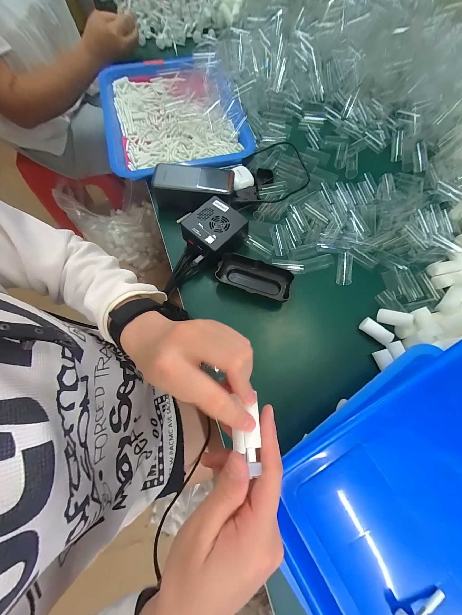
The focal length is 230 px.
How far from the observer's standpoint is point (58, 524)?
17.3cm

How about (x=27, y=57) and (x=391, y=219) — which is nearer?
(x=391, y=219)

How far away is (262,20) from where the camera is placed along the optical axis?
0.574 meters

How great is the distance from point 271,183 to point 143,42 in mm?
541

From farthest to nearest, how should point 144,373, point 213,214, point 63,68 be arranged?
point 63,68, point 213,214, point 144,373

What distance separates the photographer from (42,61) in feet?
1.748

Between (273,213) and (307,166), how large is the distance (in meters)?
0.124

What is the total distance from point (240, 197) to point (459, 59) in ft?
1.776

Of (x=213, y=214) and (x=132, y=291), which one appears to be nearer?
(x=132, y=291)

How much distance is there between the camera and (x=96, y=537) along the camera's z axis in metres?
0.290

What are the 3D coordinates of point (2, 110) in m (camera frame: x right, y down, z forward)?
(-0.505, -0.437, 0.509)

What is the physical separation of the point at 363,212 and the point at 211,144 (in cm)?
30.7

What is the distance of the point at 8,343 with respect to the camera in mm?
175

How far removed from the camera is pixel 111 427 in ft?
0.950

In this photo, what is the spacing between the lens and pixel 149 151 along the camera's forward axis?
433 millimetres

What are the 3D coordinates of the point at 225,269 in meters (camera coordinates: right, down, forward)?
(-0.009, -0.060, 0.358)

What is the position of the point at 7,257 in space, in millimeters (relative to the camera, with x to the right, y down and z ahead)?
(-216, -48, 222)

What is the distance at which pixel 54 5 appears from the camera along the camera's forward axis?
541 millimetres

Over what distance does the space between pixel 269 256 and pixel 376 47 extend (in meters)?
0.572

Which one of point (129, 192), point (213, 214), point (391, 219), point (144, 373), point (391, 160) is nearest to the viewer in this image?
point (144, 373)

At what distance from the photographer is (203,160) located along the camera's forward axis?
15.96 inches

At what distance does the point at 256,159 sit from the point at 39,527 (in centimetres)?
54.9
